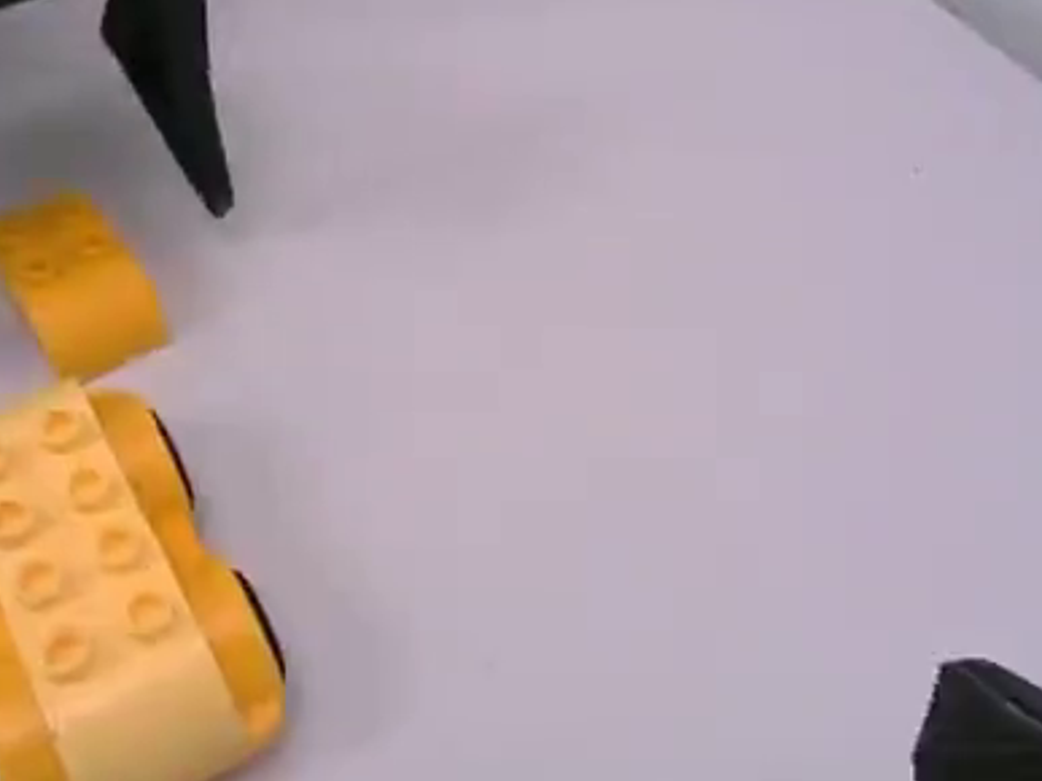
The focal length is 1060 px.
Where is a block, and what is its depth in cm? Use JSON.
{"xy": [82, 294], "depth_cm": 27.7}
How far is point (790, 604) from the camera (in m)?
0.257
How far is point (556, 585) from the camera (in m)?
0.256
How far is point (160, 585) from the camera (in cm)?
20.6
